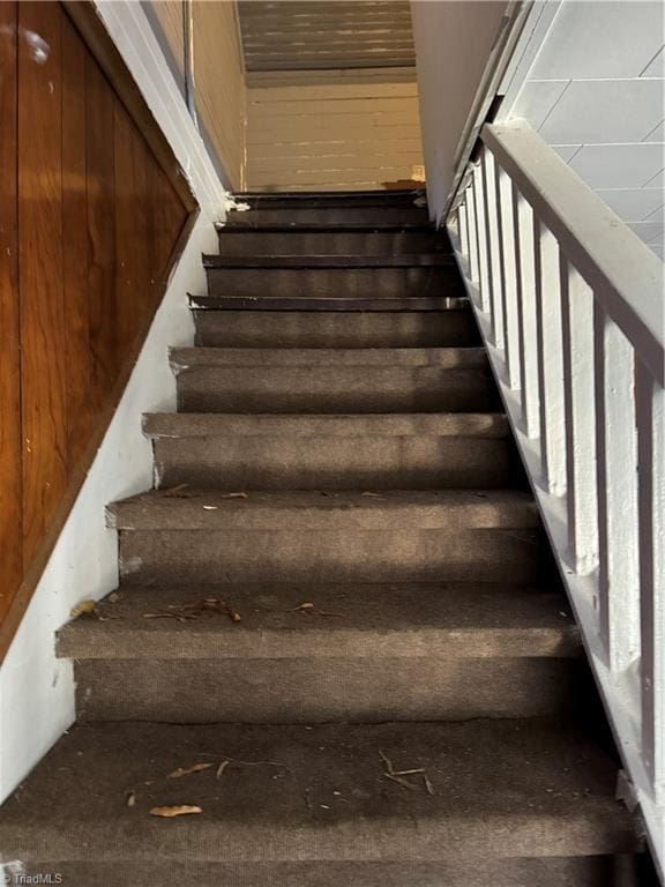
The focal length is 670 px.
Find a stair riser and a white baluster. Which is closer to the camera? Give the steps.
Stair riser: pixel (321, 690), depth ≈ 114.1 cm
White baluster: pixel (652, 572), depth ≈ 89.7 cm
Comparison: 89.7 < 114.1
Closer: white baluster
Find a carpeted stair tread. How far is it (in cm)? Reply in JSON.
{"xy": [326, 624], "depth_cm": 111.8}
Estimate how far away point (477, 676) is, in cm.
114.9
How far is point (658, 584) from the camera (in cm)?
89.2
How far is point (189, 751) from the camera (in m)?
1.051
